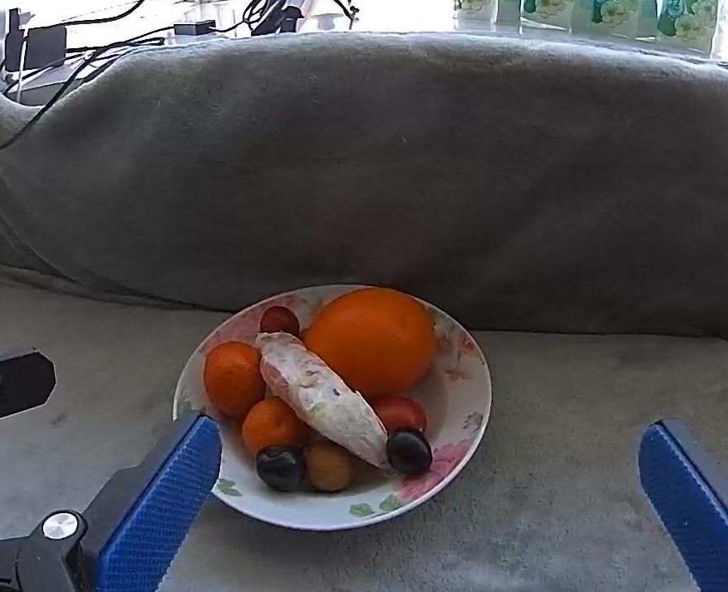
From where the camera is, is the spot at pixel (498,337) the more distant one compared to the spot at pixel (546,71)? -> yes
The spot at pixel (110,204) is how far from the camera (cm)? -> around 33.3 cm
Let me know the depth of the spot at pixel (52,355). Measure in cm. -> around 35.3 cm
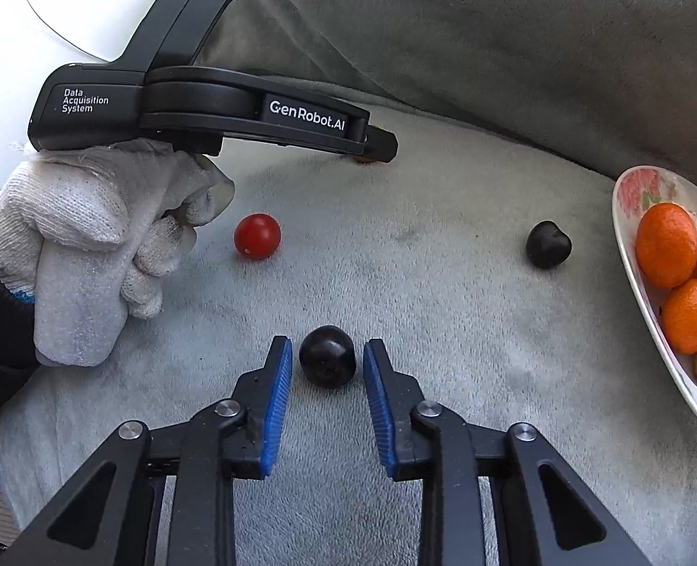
From where the camera is, is the spot at pixel (150,192) the more distant one compared to the spot at pixel (553,207)? -> no
The spot at pixel (468,441) is how far from the camera (cm)? -> around 6.8 cm
Let me know the depth of the spot at pixel (564,377). Measure in cm. -> around 11.3 cm
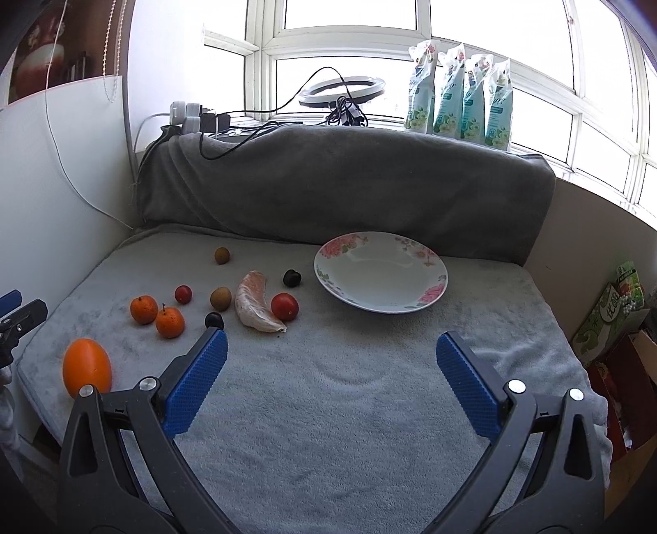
From where the camera is, is the spot at pixel (343,357) the more distant one compared to the spot at pixel (301,313)? -> no
The spot at pixel (208,173) is how far from the camera (cm)? -> around 38.1 cm
Let me know the depth of the spot at pixel (391,464). Measure in cm. -> around 14.4 cm
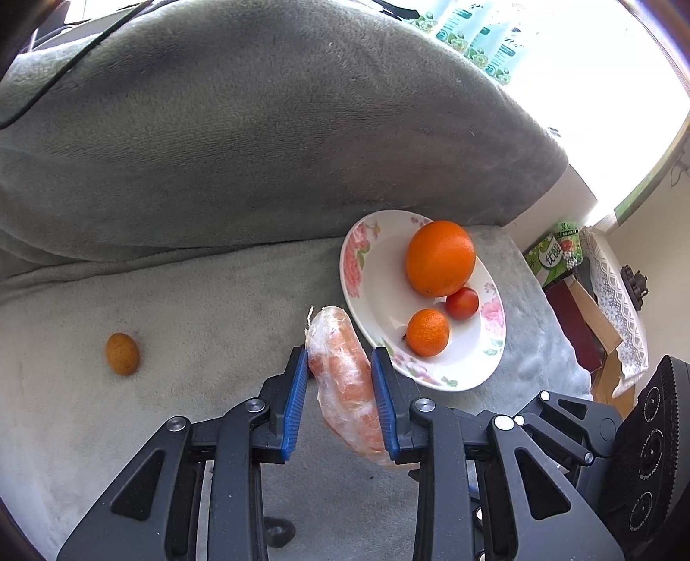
From where the camera is, is the spot at pixel (176,118) the more distant one compared to the spot at pixel (520,118)? -> no
The spot at pixel (521,360) is how far from the camera (cm)? -> around 25.0 cm
Let me know the depth of the spot at pixel (277,80). Measure in cm. -> around 9.3 cm
